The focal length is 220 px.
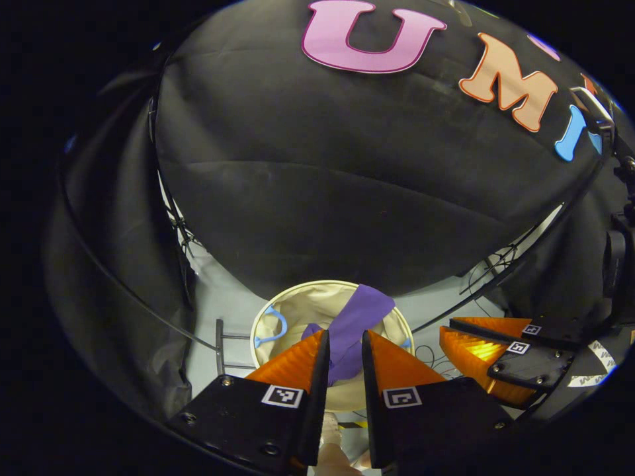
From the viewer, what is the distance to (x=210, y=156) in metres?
0.417

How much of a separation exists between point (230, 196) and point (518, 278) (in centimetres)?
121.8

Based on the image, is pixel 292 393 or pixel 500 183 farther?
pixel 500 183

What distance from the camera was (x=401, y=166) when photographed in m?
0.435

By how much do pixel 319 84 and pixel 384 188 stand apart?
1.038ft

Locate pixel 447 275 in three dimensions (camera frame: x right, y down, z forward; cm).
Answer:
(55.9, 18.7, 78.0)

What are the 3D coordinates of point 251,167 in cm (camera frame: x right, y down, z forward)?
(-15.5, -17.9, 44.1)

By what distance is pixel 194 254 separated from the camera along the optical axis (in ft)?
3.082

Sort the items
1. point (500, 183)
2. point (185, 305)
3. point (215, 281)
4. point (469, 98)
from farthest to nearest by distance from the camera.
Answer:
point (215, 281)
point (185, 305)
point (500, 183)
point (469, 98)

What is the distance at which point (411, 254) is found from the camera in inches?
26.28

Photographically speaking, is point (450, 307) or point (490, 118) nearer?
point (490, 118)

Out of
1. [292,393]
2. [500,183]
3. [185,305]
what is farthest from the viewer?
[185,305]

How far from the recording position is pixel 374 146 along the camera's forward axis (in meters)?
0.403

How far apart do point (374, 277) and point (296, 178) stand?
1.678 ft

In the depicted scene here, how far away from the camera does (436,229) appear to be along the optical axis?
58.0cm

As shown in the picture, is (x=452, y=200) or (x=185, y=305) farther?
(x=185, y=305)

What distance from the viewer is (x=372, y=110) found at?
13.55 inches

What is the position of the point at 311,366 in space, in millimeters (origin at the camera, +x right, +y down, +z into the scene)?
(-6, 83, 101)

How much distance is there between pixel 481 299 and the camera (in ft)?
2.975

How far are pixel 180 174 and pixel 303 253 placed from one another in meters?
0.447

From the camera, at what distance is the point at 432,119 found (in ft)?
1.112

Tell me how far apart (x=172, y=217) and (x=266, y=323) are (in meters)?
0.506

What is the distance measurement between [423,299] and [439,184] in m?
0.719
